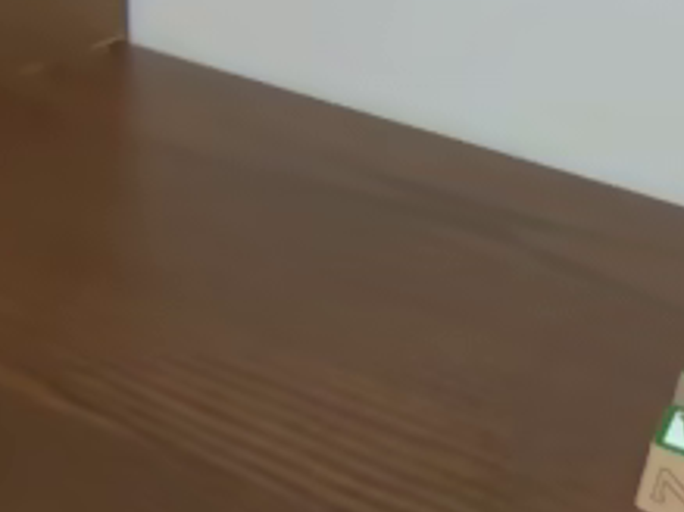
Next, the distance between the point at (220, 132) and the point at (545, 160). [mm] About 200 mm
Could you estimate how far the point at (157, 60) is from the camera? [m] About 0.744 m
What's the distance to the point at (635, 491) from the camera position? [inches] About 14.4 in
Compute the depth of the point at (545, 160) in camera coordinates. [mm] About 640 mm
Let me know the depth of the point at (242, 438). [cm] About 38.5 cm
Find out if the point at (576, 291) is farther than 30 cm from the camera Yes
